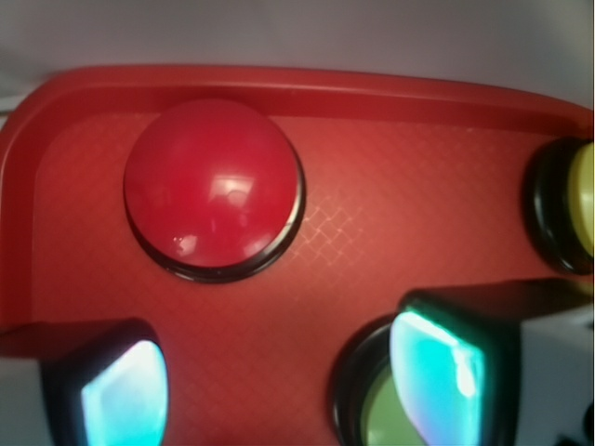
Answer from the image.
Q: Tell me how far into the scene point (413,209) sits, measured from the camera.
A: 6.6 in.
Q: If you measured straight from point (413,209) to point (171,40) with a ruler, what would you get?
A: 5.7 in.
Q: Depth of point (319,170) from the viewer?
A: 6.4 in.
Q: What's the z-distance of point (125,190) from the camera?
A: 4.9 in.
